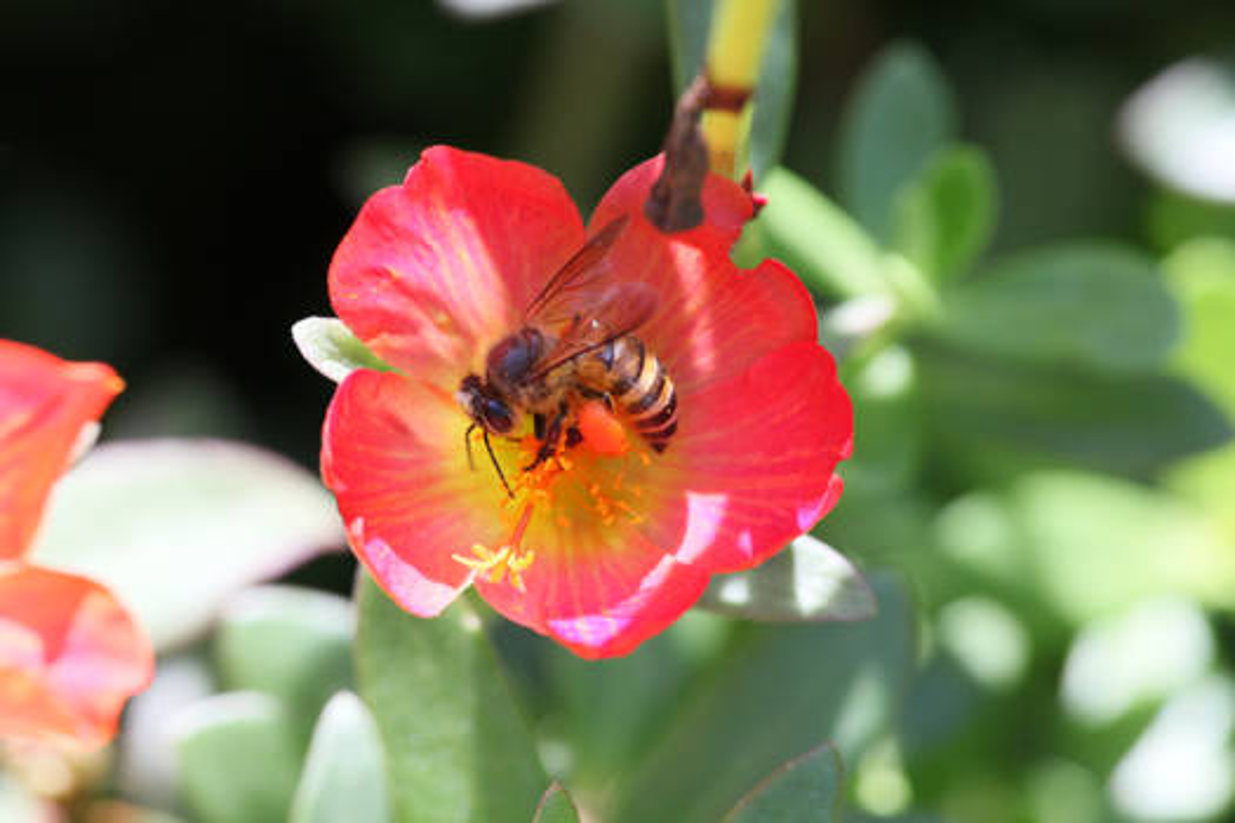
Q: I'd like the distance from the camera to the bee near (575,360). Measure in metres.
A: about 0.105 metres
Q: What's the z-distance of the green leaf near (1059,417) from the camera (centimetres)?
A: about 13.0 centimetres
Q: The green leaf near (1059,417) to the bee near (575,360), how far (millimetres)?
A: about 36 millimetres
